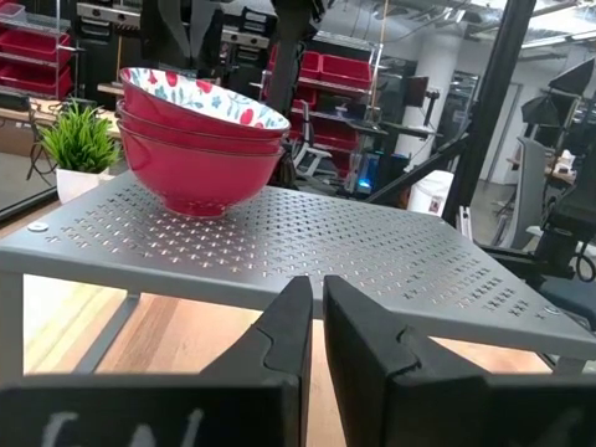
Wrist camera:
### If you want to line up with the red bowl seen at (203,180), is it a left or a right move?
Left

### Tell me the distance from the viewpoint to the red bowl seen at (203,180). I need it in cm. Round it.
25 cm

